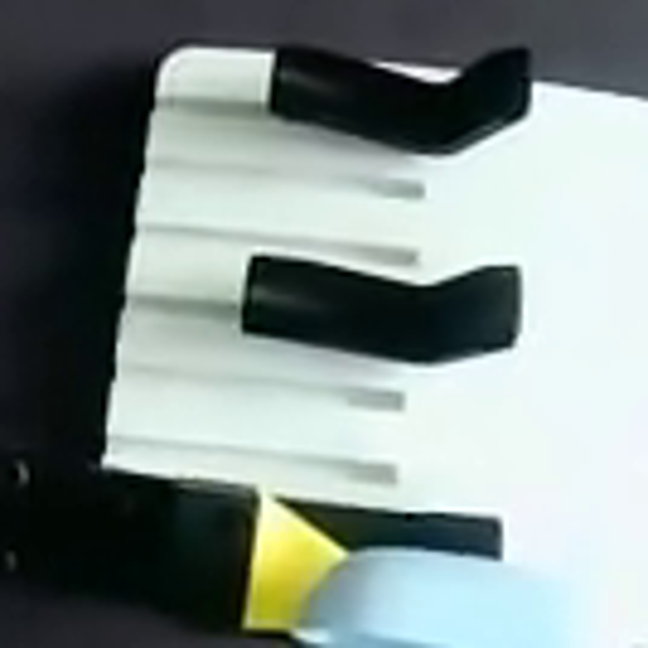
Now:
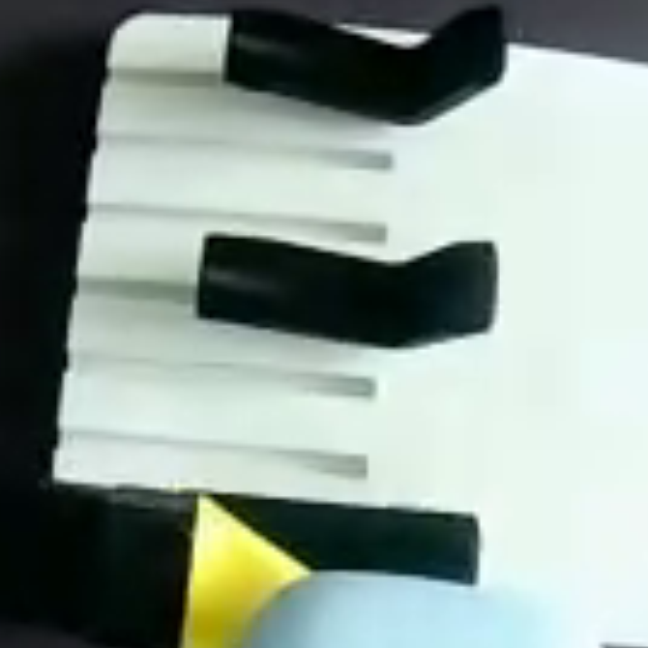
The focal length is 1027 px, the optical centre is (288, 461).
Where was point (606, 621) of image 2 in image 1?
[622, 619]
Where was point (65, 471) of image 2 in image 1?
[126, 467]
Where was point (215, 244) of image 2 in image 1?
[258, 264]
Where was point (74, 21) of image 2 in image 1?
[124, 50]
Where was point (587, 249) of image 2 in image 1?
[606, 274]
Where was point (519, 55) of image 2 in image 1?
[544, 93]
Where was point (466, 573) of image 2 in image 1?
[495, 557]
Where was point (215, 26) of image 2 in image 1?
[258, 60]
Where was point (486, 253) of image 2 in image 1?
[511, 276]
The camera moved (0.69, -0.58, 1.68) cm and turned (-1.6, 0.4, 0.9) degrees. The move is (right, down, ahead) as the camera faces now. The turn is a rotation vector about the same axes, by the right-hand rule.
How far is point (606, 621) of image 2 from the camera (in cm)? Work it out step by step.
Match in image 1: (622, 619)
Lens distortion: too large to triangulate
Depth ≈ 25.1 cm
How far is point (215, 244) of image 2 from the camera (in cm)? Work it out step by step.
Match in image 1: (258, 264)
Lens distortion: small
With the camera's turn undone = (258, 264) rotated by (1.6, -0.4, -0.9) degrees = (247, 235)
Disparity in x = 247 - 215 = 32 px
Pixels from centre = 247 - 288 = -41 px
Depth = (focal length × move right - pixels from centre × move ahead) / disparity = (1027 × 0.69 - (-41) × 1.68) / 32 = (708.63 - (-68.88)) / 32 = 777.51 / 32 = 24.3 cm
